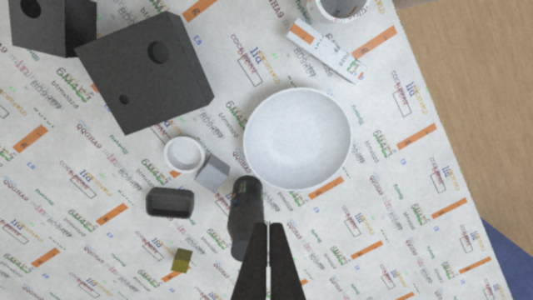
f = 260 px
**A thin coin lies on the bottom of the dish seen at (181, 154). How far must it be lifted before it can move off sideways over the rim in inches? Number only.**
0.6

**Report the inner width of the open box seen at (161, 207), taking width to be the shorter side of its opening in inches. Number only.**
1.4

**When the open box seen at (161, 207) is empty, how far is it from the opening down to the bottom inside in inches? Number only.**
0.6

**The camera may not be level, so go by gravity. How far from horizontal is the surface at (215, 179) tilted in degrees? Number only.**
0

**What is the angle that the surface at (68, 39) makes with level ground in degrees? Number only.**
89

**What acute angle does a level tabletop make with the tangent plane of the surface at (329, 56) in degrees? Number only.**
0

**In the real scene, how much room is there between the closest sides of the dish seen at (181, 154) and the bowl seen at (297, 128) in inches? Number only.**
2.2

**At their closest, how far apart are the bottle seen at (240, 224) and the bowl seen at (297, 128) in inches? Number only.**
0.5

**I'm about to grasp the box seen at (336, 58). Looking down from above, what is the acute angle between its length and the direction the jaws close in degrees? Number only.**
32

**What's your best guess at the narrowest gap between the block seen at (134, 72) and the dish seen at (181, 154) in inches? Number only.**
1.1

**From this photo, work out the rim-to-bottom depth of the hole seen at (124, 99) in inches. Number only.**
0.3

